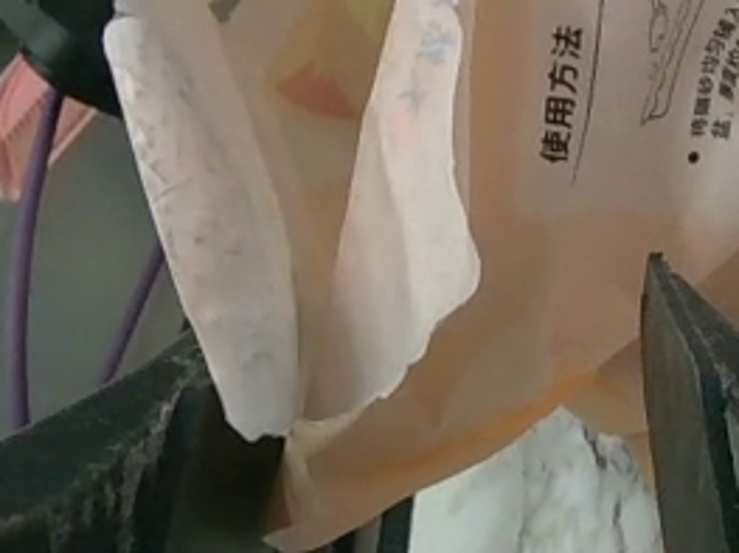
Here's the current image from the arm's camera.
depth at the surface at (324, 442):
0.13 m.
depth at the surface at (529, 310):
0.15 m.
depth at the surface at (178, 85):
0.14 m.
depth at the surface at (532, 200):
0.15 m.
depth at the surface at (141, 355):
0.53 m.
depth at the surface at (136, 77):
0.14 m.
